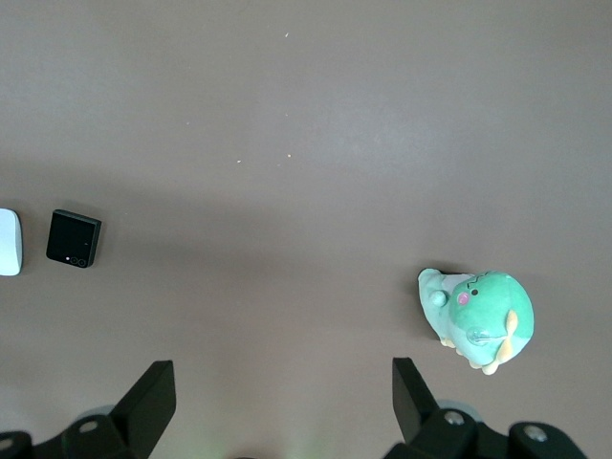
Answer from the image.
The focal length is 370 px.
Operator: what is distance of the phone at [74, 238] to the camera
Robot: Roughly 59.9cm.
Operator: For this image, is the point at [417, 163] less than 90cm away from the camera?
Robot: Yes.
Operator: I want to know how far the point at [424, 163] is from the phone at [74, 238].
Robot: Roughly 58.1cm.
